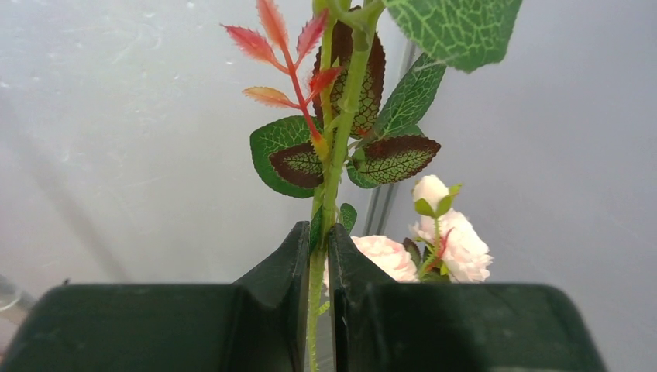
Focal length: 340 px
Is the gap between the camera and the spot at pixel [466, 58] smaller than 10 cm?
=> yes
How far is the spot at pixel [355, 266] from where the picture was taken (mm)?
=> 92
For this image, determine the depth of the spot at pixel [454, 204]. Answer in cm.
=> 44.4
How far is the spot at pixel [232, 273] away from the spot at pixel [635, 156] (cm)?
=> 56.3
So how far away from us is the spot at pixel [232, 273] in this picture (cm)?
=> 60.3
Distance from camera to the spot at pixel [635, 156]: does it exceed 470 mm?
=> no
